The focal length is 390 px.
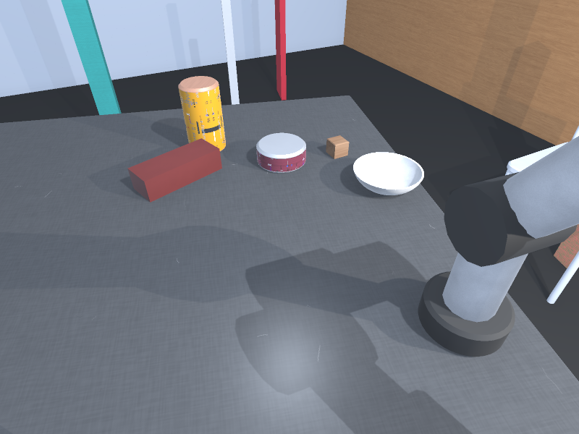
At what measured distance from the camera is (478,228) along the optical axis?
0.311 metres

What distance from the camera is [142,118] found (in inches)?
32.07

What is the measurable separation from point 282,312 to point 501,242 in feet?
0.767

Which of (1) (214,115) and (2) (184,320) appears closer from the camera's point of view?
(2) (184,320)

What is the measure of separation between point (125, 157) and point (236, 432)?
0.524 meters

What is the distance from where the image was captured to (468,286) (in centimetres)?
35.7

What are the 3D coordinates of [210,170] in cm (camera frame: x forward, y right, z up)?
(64.5, -13.1, 7.8)

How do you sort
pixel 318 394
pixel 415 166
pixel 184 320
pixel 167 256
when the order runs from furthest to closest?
pixel 415 166, pixel 167 256, pixel 184 320, pixel 318 394

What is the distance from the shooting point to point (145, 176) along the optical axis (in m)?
0.574

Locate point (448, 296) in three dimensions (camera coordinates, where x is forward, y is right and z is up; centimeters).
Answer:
(38.7, 15.9, -8.0)

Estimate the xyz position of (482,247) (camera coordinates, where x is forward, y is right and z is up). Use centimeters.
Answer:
(31.2, 15.5, -2.4)

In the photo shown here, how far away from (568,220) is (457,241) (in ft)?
0.292

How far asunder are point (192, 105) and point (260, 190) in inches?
7.13

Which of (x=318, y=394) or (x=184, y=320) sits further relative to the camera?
(x=184, y=320)

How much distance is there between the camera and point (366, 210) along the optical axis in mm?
569

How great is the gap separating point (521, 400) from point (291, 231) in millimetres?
314

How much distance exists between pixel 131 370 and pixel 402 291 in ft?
0.992

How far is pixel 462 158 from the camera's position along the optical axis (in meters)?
2.513

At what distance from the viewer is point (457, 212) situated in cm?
33.0

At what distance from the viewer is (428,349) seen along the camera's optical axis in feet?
1.290

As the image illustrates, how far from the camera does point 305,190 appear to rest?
24.00 inches

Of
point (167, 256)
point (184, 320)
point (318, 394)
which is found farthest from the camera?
point (167, 256)
